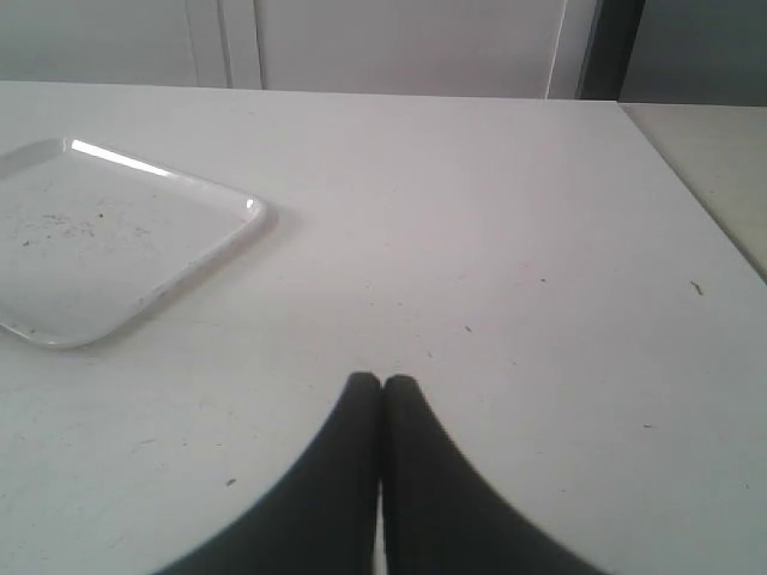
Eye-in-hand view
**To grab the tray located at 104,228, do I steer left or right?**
Going by the photo, left.

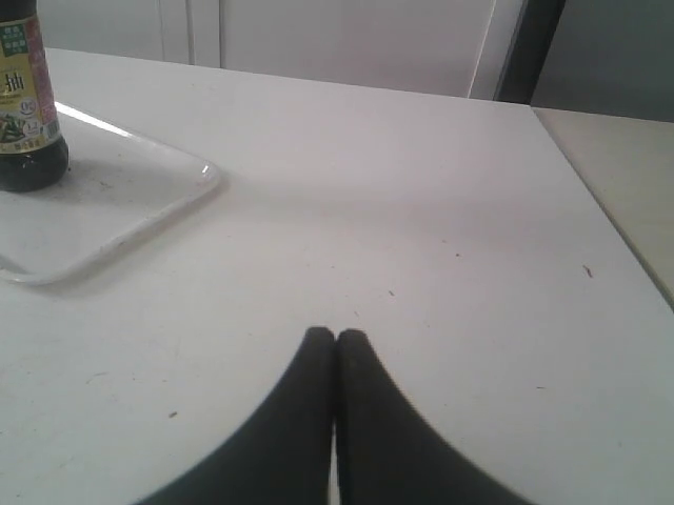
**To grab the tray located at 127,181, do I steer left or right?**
Going by the photo, left.

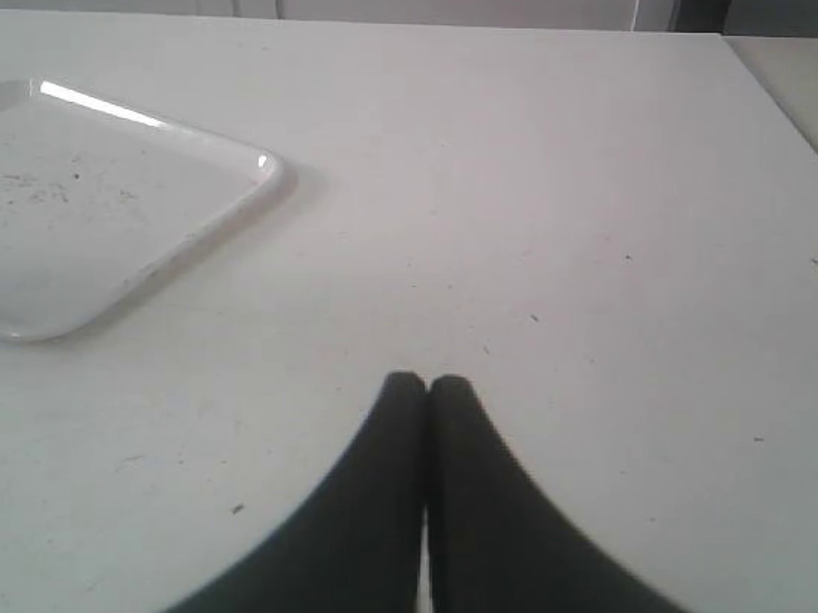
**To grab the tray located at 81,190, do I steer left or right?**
Going by the photo, left.

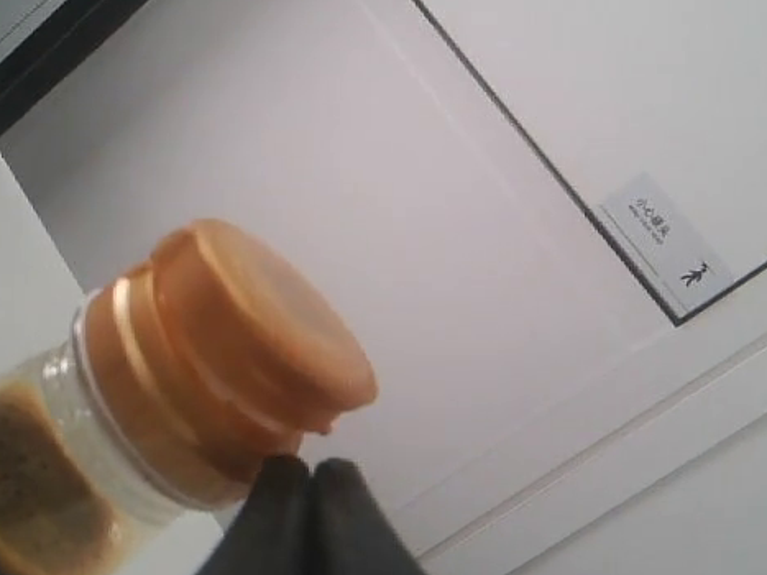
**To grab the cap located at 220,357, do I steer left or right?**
Going by the photo, left.

